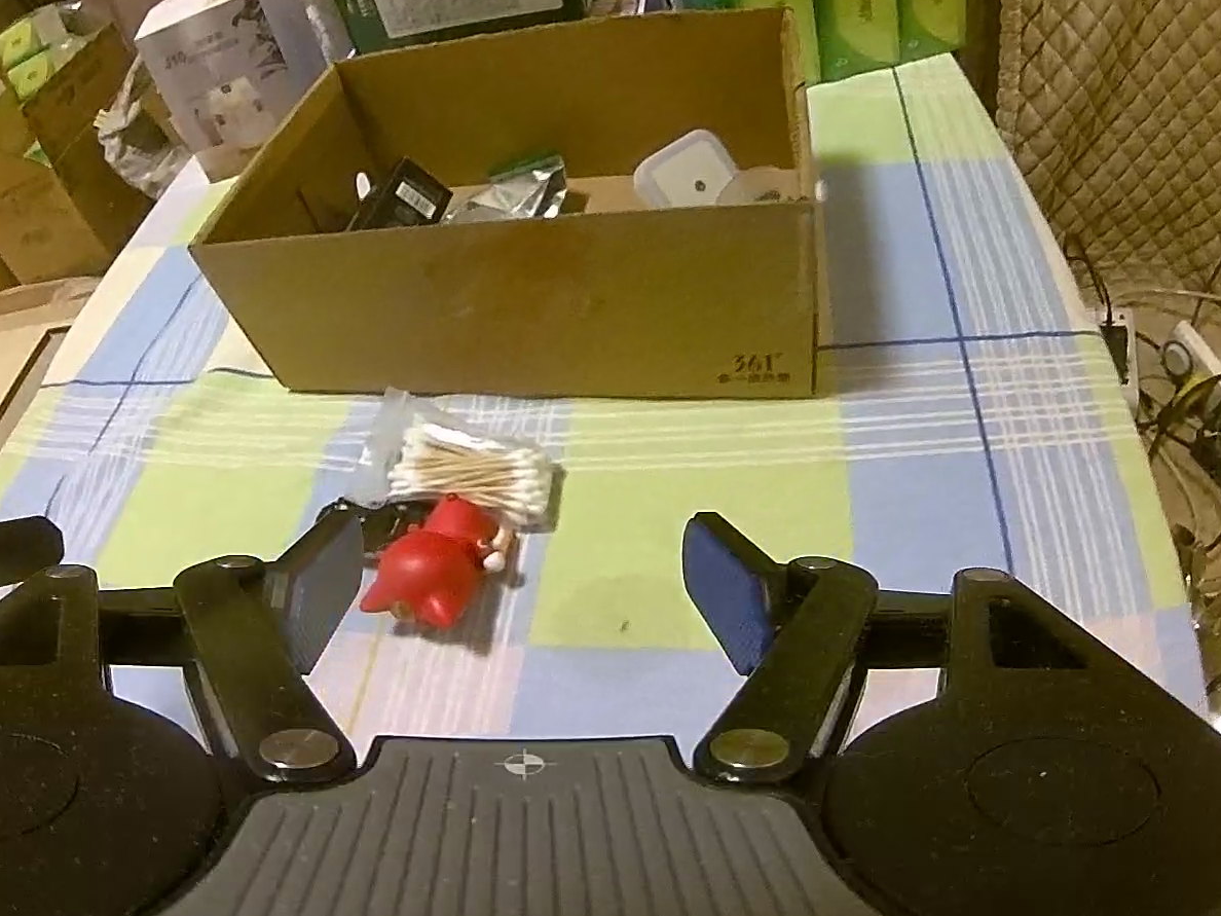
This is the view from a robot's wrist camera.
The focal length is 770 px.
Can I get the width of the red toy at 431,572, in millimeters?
42
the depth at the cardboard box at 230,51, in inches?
25.3
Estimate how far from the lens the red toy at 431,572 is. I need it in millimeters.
327
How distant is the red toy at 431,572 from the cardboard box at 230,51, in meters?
0.540
